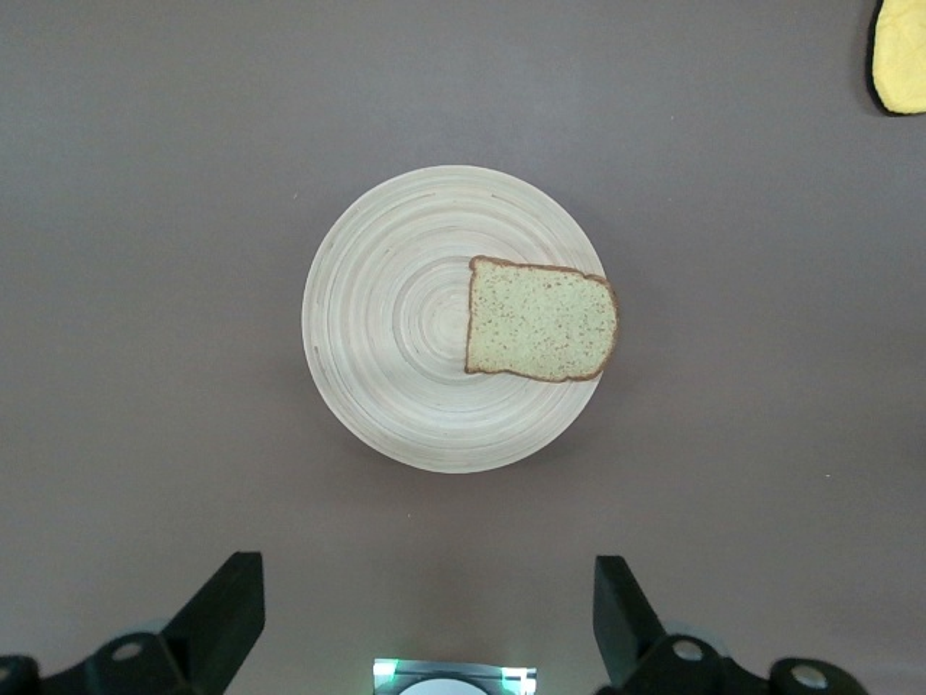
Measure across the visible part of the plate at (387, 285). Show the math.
Physical span ≈ 30.0 cm
Opposite edges: (445, 471), (457, 165)
Span in the image = √((457 - 445)² + (471 - 165)²) = 306 px
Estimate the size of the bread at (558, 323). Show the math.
Physical span ≈ 14.0 cm
Opposite edges: (469, 314), (616, 330)
Span in the image = √((616 - 469)² + (330 - 314)²) = 148 px
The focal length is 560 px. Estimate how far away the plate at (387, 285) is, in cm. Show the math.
Depth = focal length · physical span / span in the image = 560 · 30.0 / 306 = 54.9 cm
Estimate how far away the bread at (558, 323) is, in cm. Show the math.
Depth = focal length · physical span / span in the image = 560 · 14.0 / 148 = 53.0 cm
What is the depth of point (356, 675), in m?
0.677
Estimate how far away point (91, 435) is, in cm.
61.7
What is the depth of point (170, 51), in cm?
52.7
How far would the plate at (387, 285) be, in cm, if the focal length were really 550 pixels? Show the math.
Depth = focal length · physical span / span in the image = 550 · 30.0 / 306 = 53.9 cm
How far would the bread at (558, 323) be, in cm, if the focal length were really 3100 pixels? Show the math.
Depth = focal length · physical span / span in the image = 3100 · 14.0 / 148 = 293.2 cm
